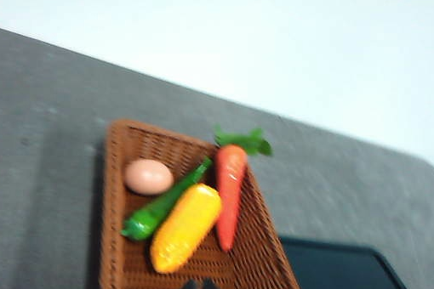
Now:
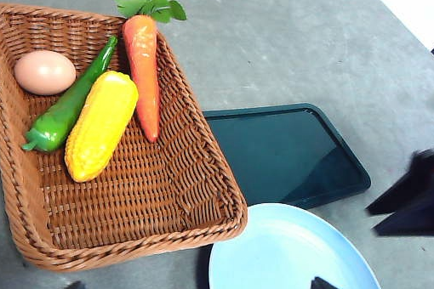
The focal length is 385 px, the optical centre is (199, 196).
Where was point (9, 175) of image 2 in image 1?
[108, 252]
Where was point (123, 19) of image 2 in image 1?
[217, 147]
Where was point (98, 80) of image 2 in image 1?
[190, 189]
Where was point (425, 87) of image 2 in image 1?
out of view
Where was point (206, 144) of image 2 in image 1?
[278, 261]
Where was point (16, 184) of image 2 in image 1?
[113, 261]
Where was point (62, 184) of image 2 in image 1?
[140, 272]
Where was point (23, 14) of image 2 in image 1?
[140, 129]
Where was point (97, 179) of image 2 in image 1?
[171, 274]
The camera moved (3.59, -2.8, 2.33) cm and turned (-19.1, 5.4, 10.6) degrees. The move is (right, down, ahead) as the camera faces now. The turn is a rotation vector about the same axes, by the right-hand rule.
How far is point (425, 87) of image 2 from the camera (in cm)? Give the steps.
Match in image 1: out of view, so can't triangulate
Depth by eye ≈ 82.5 cm
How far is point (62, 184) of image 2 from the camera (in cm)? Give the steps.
Match in image 1: (140, 272)
Lens distortion: small
Without the rotation = (140, 272) rotated by (19.1, -5.4, -10.6) degrees = (106, 156)
Parallax in x = 106 - 62 = 44 px
Pixels from centre = 106 - 199 = -93 px
Depth = (focal length * move right - pixels from centre * move ahead) / parallax = (385 * 3.59 - (-93) * 2.33) / 44 = (1382.15 - (-216.69)) / 44 = 1598.84 / 44 = 36.3 cm
